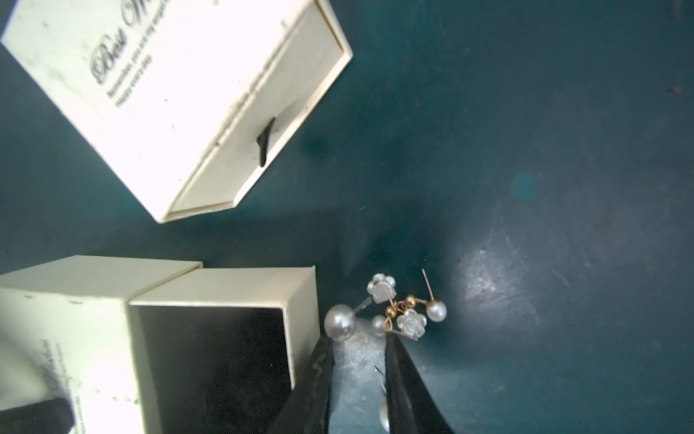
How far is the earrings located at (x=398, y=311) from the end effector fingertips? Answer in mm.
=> 26 mm
